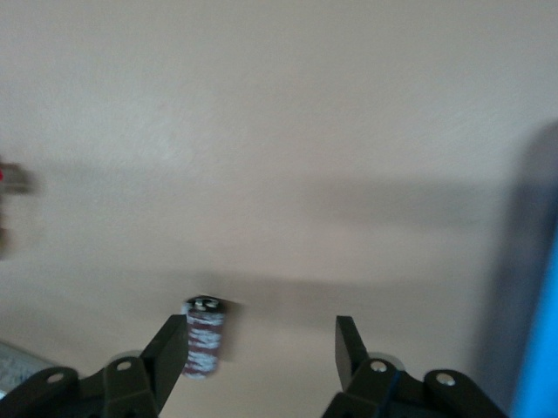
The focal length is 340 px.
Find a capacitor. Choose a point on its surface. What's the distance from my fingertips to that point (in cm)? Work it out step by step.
Where the fingertips would meet: pixel (260, 340), depth ≈ 16.4 cm
Capacitor: pixel (204, 311), depth ≈ 22.3 cm
Ahead = object depth − fingertip depth = 22.3 − 16.4 = 5.9 cm
Right of the fingertips ≈ -4.1 cm
Down from the fingertips ≈ 0.3 cm
Distance = √(ahead² + right² + down²) = √(5.9² + (-4.1)² + 0.3²) = 7.2 cm
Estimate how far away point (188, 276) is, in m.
0.244
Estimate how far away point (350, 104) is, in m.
0.222
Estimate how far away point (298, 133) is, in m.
0.226
